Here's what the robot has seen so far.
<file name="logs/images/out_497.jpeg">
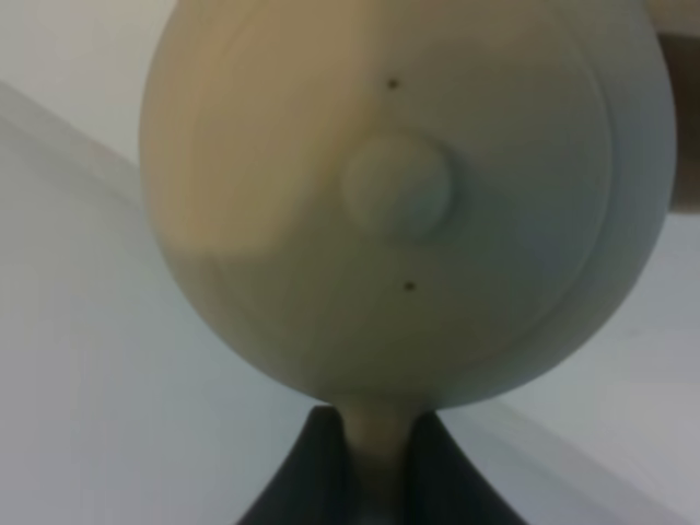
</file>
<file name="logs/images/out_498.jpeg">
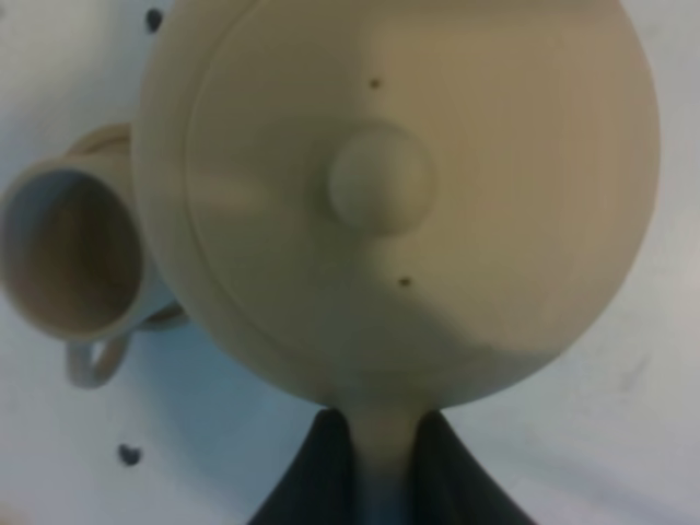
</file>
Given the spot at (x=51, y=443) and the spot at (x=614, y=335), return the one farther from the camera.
spot at (x=51, y=443)
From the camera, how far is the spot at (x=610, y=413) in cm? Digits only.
23.4
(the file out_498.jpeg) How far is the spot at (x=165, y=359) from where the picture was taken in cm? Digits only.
25.8
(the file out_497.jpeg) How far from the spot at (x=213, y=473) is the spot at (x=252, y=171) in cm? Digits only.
29.7
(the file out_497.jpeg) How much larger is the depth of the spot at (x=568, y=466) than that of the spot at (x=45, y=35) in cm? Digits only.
7.0
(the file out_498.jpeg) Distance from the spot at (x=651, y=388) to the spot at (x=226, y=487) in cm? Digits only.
16.5
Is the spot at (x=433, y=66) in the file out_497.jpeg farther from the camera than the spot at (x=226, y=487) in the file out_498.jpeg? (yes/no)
no
